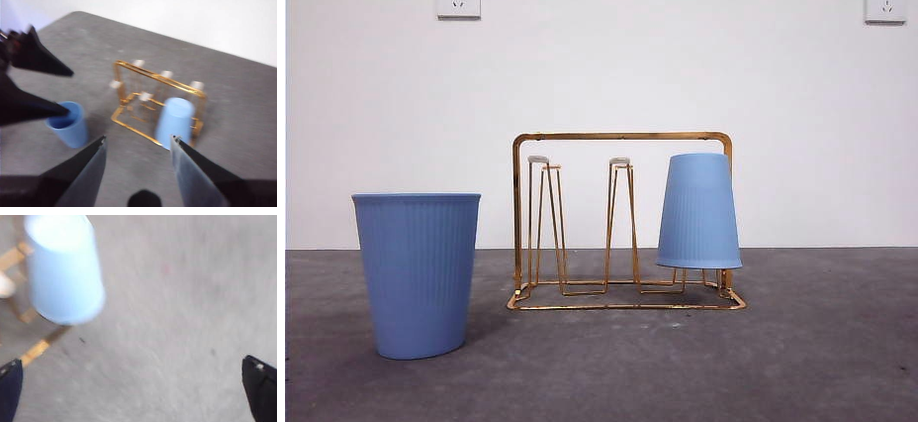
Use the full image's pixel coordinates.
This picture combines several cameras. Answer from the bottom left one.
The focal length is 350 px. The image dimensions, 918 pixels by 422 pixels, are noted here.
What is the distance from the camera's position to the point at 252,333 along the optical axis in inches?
18.56

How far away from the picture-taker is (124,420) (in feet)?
1.305

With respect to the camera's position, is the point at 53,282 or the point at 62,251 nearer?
the point at 62,251

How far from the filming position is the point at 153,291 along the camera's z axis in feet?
1.566

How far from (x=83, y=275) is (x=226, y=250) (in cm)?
27.0

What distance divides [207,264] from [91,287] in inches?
8.31

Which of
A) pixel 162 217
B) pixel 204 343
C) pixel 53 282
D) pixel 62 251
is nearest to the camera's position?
pixel 62 251

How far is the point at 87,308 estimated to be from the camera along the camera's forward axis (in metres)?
0.388

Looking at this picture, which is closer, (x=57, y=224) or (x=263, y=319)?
(x=57, y=224)

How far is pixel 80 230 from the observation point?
32.0 cm

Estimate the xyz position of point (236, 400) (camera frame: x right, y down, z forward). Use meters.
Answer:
(0.116, 0.097, 0.428)

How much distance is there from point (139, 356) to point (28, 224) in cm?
20.5

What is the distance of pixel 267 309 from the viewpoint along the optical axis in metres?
0.491

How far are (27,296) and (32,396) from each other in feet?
0.425

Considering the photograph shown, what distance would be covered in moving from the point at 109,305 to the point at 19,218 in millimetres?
191

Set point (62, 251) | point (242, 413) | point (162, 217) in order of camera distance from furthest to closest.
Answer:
1. point (162, 217)
2. point (242, 413)
3. point (62, 251)

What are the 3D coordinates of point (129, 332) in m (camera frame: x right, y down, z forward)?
(-0.011, 0.018, 0.446)

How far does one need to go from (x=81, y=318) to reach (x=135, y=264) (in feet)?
0.452

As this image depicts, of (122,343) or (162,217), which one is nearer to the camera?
(122,343)

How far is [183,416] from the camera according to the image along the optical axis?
0.409 m

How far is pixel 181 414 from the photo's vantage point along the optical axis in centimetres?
41.0

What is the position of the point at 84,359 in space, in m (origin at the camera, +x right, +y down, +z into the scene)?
(-0.064, 0.049, 0.422)

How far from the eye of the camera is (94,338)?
436mm
